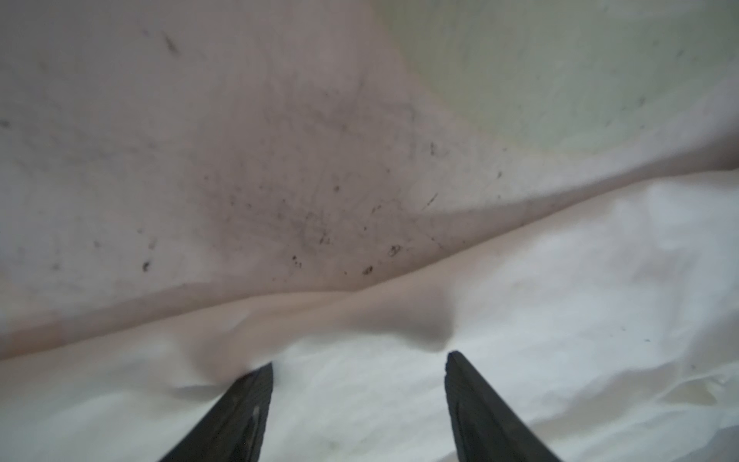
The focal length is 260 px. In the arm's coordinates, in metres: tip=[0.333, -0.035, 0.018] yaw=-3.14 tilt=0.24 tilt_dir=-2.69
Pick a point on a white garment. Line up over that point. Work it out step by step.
White garment: at (589, 308)
Going straight down, the gripper lands at: (353, 353)
Offset right in the image ≈ 0.108 m
Offset up in the image ≈ 0.005 m
Image right, in the arm's axes = (cos(yaw), sin(yaw)) = (cos(-3.14), sin(-3.14)) = (-1.000, -0.002)
Image up, in the arm's axes = (-sin(yaw), cos(yaw)) = (0.002, -1.000)
Move = offset right × image right + offset up × image up = 0.108 × (-1.000, -0.002) + 0.005 × (0.002, -1.000) = (-0.108, -0.005) m
Target = tip + move = (0.333, -0.035) + (-0.108, -0.005) = (0.225, -0.040) m
Distance to move = √((-0.108)² + (-0.005)²) = 0.108 m
Lined up already (within 0.02 m)? 0.108 ≥ 0.02, so no
